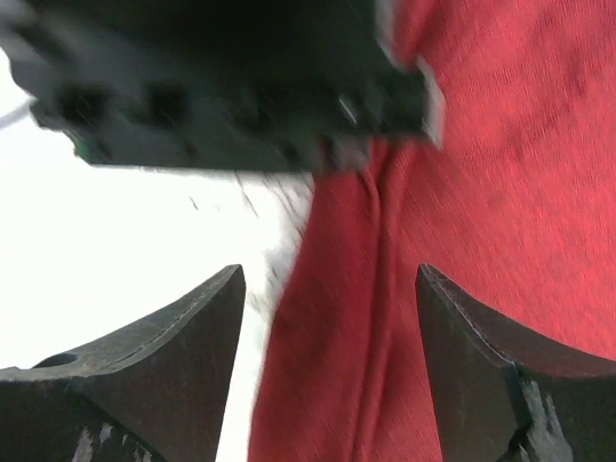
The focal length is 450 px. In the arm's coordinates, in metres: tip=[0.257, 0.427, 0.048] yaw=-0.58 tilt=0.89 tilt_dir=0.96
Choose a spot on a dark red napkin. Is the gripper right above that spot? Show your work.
Dark red napkin: pixel (561, 206)
Where the gripper would land: (328, 267)
Error right in the image ≈ 0.097 m
Error up in the image ≈ 0.023 m
Image right, in the arm's axes = (cos(yaw), sin(yaw)) = (cos(-0.58), sin(-0.58)) = (0.836, -0.548)
Image up, in the arm's axes = (-sin(yaw), cos(yaw)) = (0.548, 0.836)
Move = error right × image right + error up × image up = 0.097 × (0.836, -0.548) + 0.023 × (0.548, 0.836) = (0.094, -0.034) m
Goal = tip + move = (0.257, 0.427) + (0.094, -0.034) = (0.351, 0.393) m
Distance to move = √(0.094² + (-0.034)²) = 0.100 m
Lined up (within 0.02 m)? 0.100 ≥ 0.02, so no
